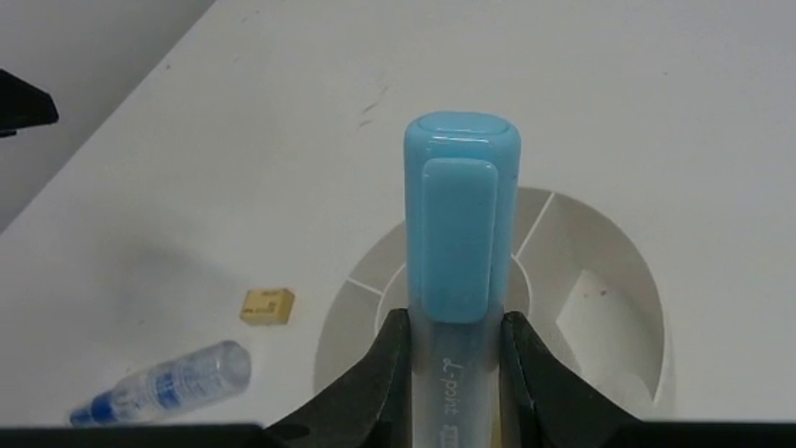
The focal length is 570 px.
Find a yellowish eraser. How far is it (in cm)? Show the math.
Location: (267, 307)
Endpoints: (243, 306), (291, 306)
Size in pixels = 291 - 243 = 48 px
Real size ~ 3.4 cm
Depth = focal length * real size / size in pixels = 570 * 3.4 / 48 = 40.4 cm
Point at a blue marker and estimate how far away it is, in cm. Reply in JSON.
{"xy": [462, 156], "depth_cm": 10.9}
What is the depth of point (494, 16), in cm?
48.6
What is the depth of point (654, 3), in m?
0.426
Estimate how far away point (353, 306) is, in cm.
26.4
